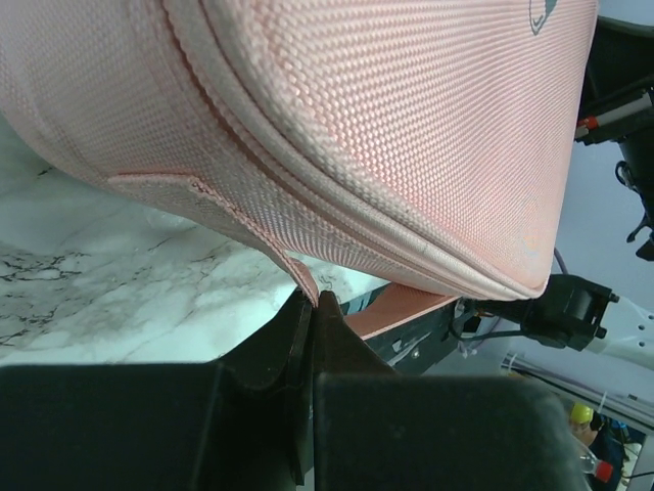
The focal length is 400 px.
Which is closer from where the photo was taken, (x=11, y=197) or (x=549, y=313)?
(x=11, y=197)

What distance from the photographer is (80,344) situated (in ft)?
0.56

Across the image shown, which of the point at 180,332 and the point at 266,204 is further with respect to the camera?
the point at 180,332

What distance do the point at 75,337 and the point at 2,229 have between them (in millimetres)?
53

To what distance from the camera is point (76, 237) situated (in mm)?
157

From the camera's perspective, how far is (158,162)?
0.09m

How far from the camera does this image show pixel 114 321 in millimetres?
179

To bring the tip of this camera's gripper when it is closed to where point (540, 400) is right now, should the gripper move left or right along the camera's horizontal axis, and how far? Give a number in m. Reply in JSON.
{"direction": "right", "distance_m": 0.024}

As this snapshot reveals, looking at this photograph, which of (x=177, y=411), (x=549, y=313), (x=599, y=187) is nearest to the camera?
(x=177, y=411)

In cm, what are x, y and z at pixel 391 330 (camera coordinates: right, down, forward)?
(6.2, 8.0, 39.9)

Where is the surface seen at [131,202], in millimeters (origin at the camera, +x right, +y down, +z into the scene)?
(-84, -21, 169)

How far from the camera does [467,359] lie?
624mm

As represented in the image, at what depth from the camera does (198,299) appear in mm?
210

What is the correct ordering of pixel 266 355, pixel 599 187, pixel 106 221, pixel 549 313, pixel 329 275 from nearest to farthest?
pixel 266 355 < pixel 106 221 < pixel 329 275 < pixel 549 313 < pixel 599 187

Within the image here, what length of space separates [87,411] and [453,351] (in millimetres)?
576

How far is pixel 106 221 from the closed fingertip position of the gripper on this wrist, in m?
0.09

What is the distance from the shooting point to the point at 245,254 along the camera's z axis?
0.740 feet

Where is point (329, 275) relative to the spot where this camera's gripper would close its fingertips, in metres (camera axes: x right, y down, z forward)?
(0.006, 0.000, 0.142)

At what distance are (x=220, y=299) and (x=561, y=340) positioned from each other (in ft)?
1.39

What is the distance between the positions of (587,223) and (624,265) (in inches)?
3.78

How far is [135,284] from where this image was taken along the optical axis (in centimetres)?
18.1

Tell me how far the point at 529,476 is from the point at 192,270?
193mm

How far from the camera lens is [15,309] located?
0.487 ft

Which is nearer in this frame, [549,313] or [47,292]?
[47,292]

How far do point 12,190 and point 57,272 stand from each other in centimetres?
3.5

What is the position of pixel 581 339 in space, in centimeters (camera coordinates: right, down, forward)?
(29.1, 10.2, 45.6)

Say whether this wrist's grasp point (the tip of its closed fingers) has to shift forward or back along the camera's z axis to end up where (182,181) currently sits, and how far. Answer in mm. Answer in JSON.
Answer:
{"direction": "back", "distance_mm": 61}
